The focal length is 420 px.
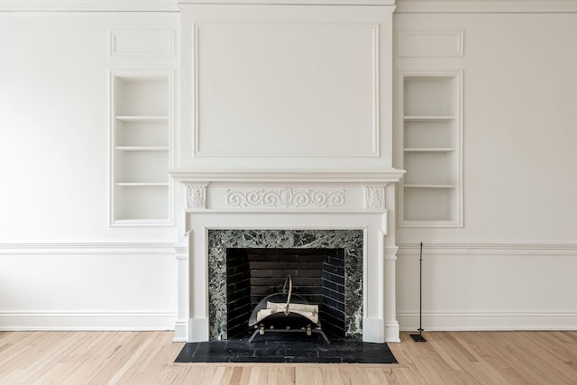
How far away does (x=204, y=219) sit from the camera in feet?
11.1

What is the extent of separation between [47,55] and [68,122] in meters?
0.59

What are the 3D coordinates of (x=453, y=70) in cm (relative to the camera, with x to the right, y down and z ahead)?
(142, -104, 361)

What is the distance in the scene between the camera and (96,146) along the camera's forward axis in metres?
3.62

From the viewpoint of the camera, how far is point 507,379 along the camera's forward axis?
8.89 feet

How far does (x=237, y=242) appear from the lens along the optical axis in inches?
134

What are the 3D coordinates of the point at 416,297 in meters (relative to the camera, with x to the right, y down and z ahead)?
(1.10, 0.91, 3.63)

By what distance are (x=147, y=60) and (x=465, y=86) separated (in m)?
2.73

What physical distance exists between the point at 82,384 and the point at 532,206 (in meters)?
3.70

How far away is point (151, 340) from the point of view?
11.1ft

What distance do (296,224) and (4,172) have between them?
2.54m

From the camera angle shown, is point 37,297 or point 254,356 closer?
point 254,356

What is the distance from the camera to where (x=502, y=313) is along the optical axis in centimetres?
363

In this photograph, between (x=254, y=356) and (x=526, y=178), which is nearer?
(x=254, y=356)

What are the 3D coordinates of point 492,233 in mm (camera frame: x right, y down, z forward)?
(1764, 358, 3639)

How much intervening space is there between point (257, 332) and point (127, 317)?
116cm

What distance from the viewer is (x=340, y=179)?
130 inches

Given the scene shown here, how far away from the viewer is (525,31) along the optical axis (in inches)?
142

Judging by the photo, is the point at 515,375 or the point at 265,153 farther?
the point at 265,153

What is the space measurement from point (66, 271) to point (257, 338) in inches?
68.6

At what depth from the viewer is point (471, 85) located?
3619 millimetres
